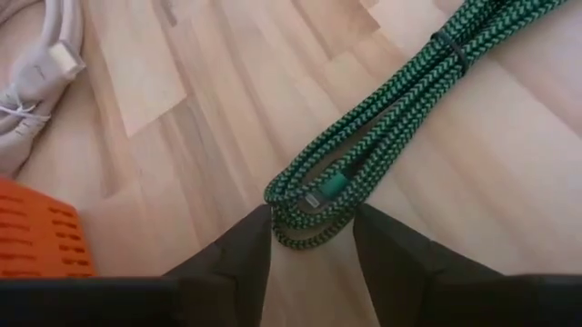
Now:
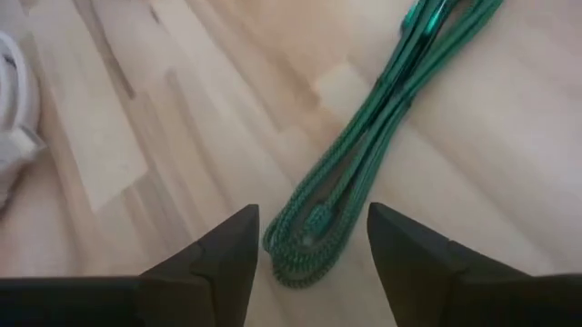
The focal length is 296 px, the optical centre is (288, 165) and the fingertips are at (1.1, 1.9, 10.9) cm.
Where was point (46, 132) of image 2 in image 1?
[87, 57]
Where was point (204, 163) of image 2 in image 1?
[245, 90]
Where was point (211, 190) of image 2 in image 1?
[251, 118]
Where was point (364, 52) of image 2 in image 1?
out of view
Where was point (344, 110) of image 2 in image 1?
[405, 37]
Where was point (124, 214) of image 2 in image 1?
[159, 140]
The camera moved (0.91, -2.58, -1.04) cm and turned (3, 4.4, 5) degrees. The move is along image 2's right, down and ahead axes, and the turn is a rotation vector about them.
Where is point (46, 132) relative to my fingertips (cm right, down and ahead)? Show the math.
Match in image 1: (87, 57)
Lens distortion: small
With the camera's turn undone = (87, 57) rotated by (-3, -4.4, -5) degrees = (47, 88)
Shift in y = 88 - 132 = -44 px
Pixels from centre = 88 - 165 = -77 px
Depth = (focal length * move down - pixels from centre * move ahead) / shift = (296 * (-2.58) - (-77) * (-1.04)) / (-44) = (-763.68 - 80.08) / (-44) = -843.76 / (-44) = 19.2 cm
Right of the camera: about -15.9 cm
Down from the camera: about -2.2 cm
From the fingertips = (right, down, depth) - fingertips = (-15.9, -2.2, 19.2) - (1.1, 1.9, 10.9) = (-17.0, -4.1, 8.3) cm
Would the fingertips close on that exact spot? no
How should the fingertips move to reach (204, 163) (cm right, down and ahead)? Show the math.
Match in image 1: (245, 90)
Lens distortion: small
With the camera's turn undone = (245, 90) rotated by (-3, -4.4, -5) degrees = (216, 110)
Shift in y = 110 - 163 = -53 px
Pixels from centre = 110 - 165 = -55 px
Depth = (focal length * move down - pixels from centre * move ahead) / shift = (296 * (-2.58) - (-55) * (-1.04)) / (-53) = (-763.68 - 57.2) / (-53) = -820.88 / (-53) = 15.5 cm
Right of the camera = (x - centre x) * depth / focal length = (204 - 288) * 15.5 / 296 = -4.4 cm
Down from the camera = (y - centre y) * depth / focal length = (163 - 165) * 15.5 / 296 = -0.1 cm
From the fingertips = (right, down, depth) - fingertips = (-4.4, -0.1, 15.5) - (1.1, 1.9, 10.9) = (-5.5, -2.0, 4.6) cm
Would the fingertips close on that exact spot? no
